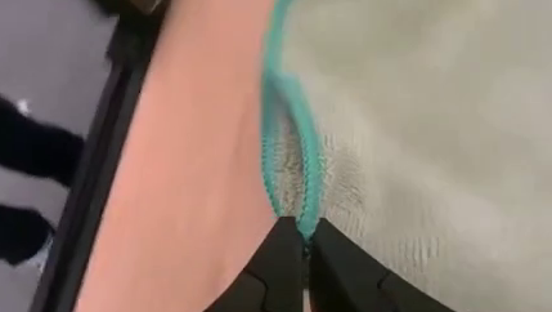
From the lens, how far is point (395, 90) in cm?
16.7

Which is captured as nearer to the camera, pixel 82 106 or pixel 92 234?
pixel 92 234

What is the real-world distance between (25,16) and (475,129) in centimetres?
156.6

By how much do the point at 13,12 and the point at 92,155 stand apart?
1.51m

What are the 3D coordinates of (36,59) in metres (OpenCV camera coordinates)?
(-0.736, -0.295, 1.278)

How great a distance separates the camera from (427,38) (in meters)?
0.17

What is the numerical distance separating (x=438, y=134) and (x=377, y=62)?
0.04 metres

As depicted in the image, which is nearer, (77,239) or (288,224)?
(288,224)

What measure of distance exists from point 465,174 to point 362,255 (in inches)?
3.46

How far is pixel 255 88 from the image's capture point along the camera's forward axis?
0.614ft

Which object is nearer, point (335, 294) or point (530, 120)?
point (335, 294)

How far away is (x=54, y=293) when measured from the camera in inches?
7.00

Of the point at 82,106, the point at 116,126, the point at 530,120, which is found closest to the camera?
the point at 530,120

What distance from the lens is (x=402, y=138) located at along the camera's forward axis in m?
0.16

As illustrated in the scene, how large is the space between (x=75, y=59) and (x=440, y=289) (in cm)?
132.1

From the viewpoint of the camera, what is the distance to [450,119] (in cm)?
16.0

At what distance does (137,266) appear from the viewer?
0.591 feet

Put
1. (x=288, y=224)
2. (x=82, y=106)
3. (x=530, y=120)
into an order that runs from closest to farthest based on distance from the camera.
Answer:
(x=288, y=224)
(x=530, y=120)
(x=82, y=106)

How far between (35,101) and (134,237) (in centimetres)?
123.3

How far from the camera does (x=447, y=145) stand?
0.16 meters

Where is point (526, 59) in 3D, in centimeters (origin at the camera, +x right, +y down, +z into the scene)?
(9.6, -3.7, 16.1)

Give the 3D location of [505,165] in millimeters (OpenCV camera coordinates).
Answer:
(83, 4, 151)

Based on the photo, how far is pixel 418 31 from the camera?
0.563ft
